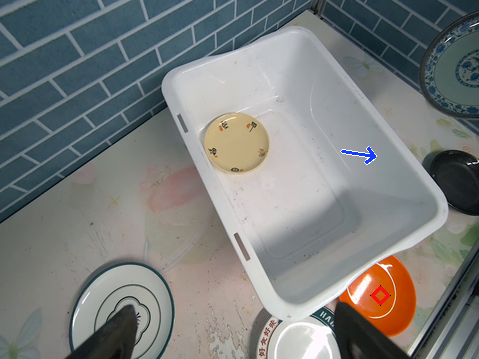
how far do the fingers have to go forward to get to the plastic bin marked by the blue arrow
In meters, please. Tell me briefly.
I'd say 0.294 m.
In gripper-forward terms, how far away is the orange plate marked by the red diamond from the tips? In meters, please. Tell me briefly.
It's 0.208 m.
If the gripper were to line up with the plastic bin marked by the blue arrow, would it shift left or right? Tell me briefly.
right
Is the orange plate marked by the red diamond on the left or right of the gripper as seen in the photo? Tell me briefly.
I'm going with right.
